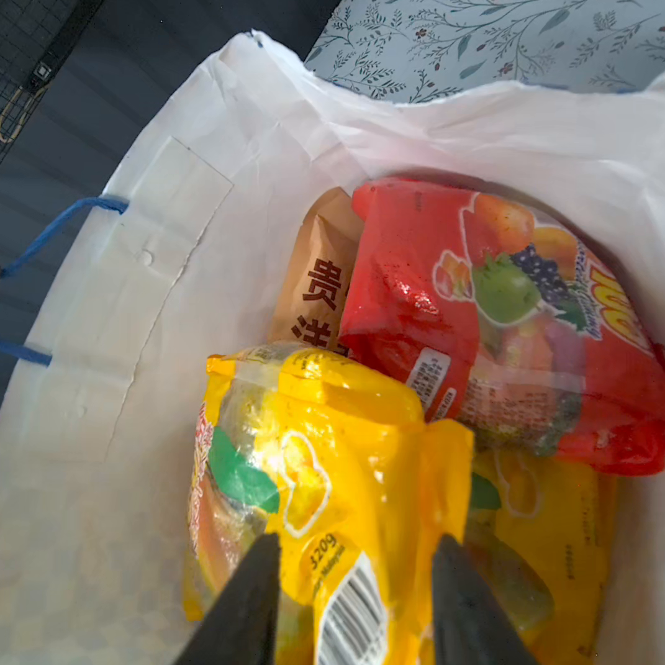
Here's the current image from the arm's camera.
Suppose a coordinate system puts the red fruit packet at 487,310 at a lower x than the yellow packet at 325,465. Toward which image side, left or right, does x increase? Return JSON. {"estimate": "left"}
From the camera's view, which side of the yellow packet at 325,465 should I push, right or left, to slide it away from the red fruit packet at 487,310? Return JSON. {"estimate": "right"}
